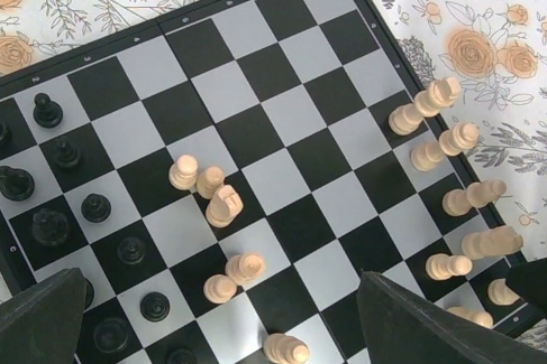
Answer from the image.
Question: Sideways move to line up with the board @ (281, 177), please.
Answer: About 3.2 centimetres right, I think.

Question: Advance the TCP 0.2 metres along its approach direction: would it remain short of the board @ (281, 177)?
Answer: no

